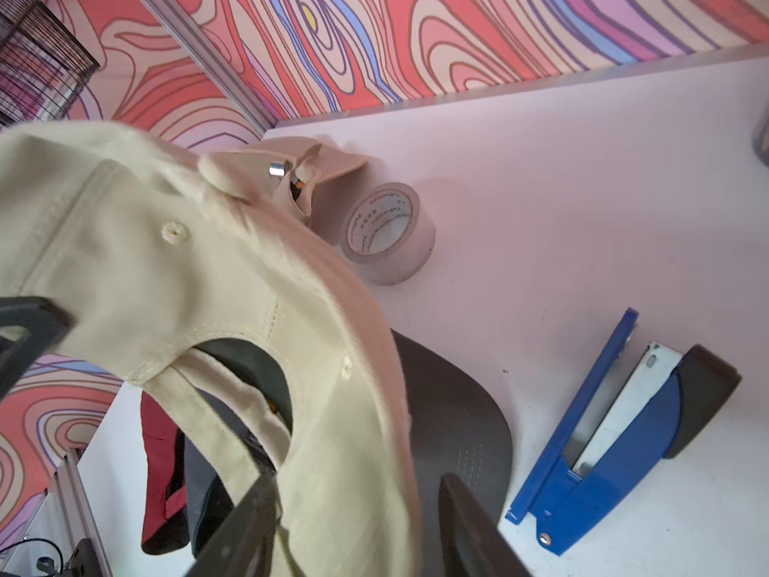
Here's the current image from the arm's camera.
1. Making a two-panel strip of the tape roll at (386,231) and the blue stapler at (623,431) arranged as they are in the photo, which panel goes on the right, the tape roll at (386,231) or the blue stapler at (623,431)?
the blue stapler
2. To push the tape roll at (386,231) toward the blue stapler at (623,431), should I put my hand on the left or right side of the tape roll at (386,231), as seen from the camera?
left
